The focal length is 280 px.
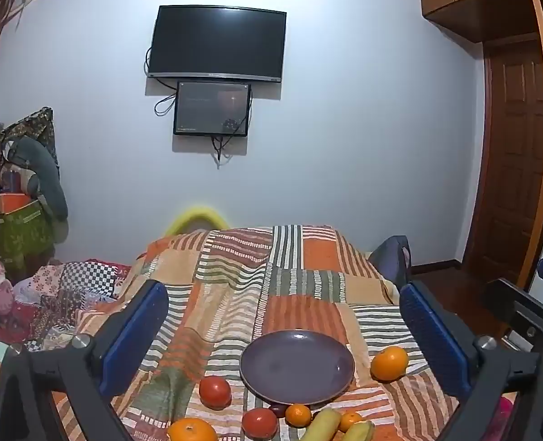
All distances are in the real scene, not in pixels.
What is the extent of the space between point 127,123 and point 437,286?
2392 millimetres

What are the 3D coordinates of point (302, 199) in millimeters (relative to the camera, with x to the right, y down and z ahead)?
(182, -126, 1646)

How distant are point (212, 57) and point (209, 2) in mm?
402

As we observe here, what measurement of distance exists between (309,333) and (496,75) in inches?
93.72

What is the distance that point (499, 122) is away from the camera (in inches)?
59.92

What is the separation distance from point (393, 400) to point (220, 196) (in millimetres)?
1370

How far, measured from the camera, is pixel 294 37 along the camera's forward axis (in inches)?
53.25

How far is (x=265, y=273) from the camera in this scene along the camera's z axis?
72.2 centimetres

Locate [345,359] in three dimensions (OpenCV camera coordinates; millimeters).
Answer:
(128, 249, 436)

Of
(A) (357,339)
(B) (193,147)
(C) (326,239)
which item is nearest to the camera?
(A) (357,339)

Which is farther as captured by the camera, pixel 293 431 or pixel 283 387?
pixel 283 387

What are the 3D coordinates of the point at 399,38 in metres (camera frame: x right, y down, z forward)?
(0.866, -1.233, 1.443)

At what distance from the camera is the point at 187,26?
116.9 cm

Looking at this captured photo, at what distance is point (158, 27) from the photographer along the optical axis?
3.727 ft

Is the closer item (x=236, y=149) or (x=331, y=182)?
(x=236, y=149)

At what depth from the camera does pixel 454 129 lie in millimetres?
1724

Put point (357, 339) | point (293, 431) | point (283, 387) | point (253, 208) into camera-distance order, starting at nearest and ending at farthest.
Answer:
point (293, 431) < point (283, 387) < point (357, 339) < point (253, 208)

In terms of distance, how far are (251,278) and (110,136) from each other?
1.22 metres

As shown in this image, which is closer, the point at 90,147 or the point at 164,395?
the point at 164,395

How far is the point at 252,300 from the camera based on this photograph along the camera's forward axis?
0.62 metres

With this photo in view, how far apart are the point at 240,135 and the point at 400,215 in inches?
48.32

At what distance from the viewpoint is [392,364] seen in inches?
15.25

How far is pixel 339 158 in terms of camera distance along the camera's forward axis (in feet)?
5.31
